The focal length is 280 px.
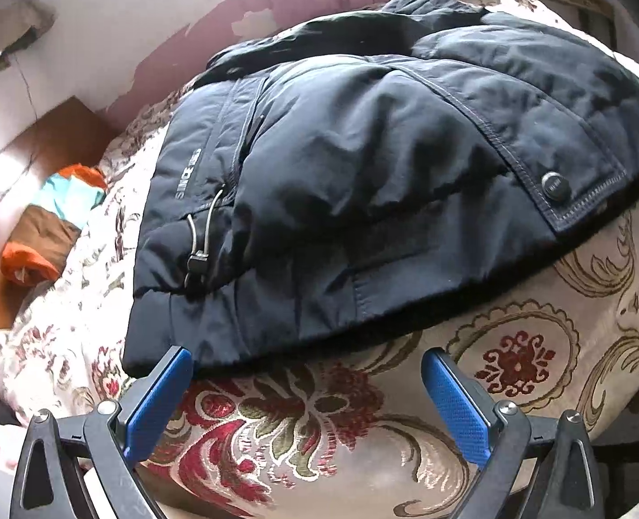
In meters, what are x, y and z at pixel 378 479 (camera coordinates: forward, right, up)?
(0.091, 0.027, -0.096)

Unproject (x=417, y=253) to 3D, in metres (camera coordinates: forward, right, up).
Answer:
(0.101, 0.038, 0.003)

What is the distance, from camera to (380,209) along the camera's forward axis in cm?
10.5

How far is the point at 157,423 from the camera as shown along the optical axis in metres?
0.068

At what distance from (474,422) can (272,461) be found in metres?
0.084

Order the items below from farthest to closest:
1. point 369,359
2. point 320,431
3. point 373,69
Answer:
point 373,69 → point 369,359 → point 320,431

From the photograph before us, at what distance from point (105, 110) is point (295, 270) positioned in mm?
1678

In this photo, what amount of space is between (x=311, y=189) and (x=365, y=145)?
1.21 inches

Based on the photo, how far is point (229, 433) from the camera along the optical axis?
0.102 m

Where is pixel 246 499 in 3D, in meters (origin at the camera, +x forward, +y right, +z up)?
(0.089, -0.033, -0.111)

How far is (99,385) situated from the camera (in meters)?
0.121

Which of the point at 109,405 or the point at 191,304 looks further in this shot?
the point at 191,304

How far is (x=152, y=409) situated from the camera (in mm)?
67

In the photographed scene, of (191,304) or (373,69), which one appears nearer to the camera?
(191,304)

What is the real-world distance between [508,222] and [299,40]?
0.325 m

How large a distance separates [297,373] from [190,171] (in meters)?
0.148

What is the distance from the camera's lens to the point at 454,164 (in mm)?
102

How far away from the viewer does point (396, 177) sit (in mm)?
106

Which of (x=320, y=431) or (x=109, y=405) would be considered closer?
(x=109, y=405)

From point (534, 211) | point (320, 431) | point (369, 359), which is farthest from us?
point (369, 359)

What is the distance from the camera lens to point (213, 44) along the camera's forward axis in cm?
94.7

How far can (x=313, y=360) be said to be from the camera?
0.127 m

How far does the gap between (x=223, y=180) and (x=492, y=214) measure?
0.145 meters
